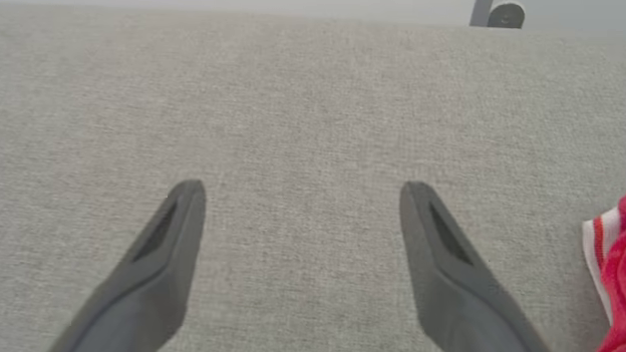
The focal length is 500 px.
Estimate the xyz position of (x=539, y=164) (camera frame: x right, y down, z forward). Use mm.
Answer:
(123, -6, 277)

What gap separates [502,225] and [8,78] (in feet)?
1.02

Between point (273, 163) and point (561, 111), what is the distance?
18.4cm

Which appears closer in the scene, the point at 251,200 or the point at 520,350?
the point at 520,350

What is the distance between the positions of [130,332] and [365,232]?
173 millimetres

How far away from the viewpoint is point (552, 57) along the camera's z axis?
356mm

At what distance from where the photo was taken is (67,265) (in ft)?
0.74

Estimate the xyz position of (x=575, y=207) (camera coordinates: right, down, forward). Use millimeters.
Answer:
(132, 15, 258)

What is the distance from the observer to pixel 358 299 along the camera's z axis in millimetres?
222

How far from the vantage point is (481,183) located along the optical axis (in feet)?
0.87

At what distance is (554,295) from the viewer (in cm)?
22.7

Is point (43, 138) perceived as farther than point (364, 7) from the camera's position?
No

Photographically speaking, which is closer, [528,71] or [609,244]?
[609,244]

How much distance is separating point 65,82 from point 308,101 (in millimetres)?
157

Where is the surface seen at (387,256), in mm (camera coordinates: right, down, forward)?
(34, 36, 235)

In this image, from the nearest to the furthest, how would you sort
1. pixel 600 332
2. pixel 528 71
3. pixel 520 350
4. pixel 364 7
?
1. pixel 520 350
2. pixel 600 332
3. pixel 528 71
4. pixel 364 7

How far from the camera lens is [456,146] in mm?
283

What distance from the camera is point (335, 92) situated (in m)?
0.31

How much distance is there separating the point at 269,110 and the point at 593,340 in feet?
0.63

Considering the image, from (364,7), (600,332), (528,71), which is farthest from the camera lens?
(364,7)

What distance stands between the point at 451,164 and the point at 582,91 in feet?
0.41

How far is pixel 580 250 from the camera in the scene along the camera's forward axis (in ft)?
0.80

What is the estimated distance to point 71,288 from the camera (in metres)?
0.22
